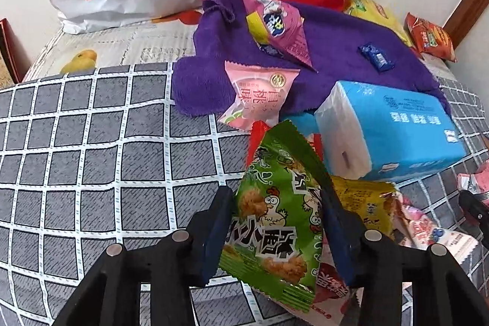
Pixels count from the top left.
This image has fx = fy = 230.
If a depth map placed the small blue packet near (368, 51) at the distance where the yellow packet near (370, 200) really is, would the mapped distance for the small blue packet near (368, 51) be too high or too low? too low
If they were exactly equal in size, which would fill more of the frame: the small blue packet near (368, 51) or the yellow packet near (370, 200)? the yellow packet
